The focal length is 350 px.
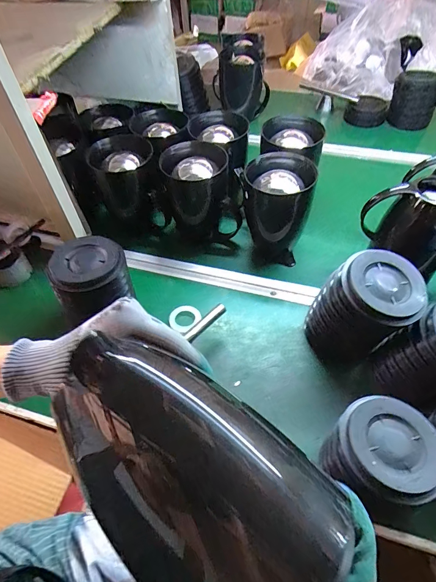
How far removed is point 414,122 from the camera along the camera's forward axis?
1.074 m

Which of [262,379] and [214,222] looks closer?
[262,379]

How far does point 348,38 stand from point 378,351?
67.83 inches

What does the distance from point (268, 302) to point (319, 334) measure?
125 mm

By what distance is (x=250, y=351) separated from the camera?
615 millimetres

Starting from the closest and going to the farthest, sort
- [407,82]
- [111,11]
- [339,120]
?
[111,11] < [407,82] < [339,120]

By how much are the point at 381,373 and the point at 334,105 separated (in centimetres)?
90.8

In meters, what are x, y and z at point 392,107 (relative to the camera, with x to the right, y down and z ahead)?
(0.528, -0.556, 1.058)

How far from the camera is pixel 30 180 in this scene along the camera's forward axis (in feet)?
2.138

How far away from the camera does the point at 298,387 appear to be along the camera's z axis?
0.569 metres

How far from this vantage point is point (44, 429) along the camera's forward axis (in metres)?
0.570

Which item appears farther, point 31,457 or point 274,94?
point 274,94

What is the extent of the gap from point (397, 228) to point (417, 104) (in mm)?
660

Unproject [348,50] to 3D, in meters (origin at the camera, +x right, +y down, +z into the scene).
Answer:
(0.611, -1.127, 1.639)

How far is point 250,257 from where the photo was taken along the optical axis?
776 millimetres

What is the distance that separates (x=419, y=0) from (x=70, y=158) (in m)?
1.630

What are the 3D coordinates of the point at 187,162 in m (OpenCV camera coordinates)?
(-0.059, -0.246, 0.673)

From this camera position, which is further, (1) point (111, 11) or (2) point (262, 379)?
(1) point (111, 11)

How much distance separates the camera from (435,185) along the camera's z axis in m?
0.579

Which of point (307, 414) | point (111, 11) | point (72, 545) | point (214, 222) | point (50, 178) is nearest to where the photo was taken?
point (72, 545)

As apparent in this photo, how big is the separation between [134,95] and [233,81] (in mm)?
306

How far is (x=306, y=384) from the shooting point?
569 millimetres

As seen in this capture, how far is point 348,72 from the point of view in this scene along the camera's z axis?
1626 millimetres
